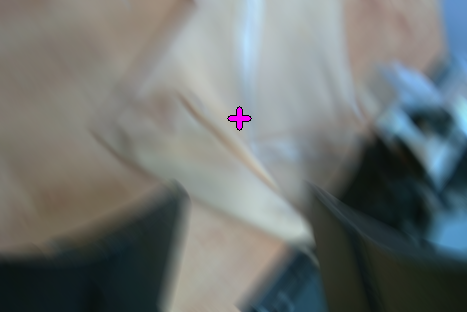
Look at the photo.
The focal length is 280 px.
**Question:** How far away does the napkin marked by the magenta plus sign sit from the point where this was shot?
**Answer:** 23.8 cm

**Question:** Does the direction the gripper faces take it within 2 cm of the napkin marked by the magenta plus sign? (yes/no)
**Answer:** No

